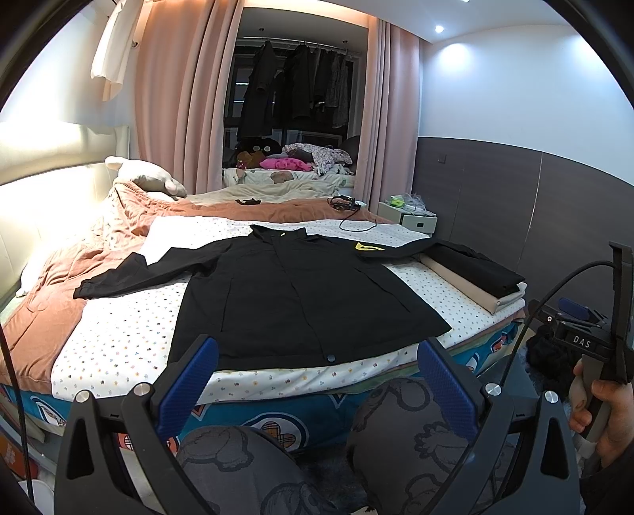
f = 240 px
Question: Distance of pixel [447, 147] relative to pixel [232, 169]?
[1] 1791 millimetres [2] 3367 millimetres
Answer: 1

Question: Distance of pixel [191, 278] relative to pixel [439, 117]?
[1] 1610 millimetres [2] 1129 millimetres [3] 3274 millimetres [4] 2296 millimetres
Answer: 4

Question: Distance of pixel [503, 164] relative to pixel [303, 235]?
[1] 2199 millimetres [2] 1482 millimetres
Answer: 2

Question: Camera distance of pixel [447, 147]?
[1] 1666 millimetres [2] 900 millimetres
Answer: 1

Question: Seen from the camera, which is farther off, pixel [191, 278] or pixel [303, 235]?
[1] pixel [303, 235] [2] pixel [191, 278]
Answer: 1

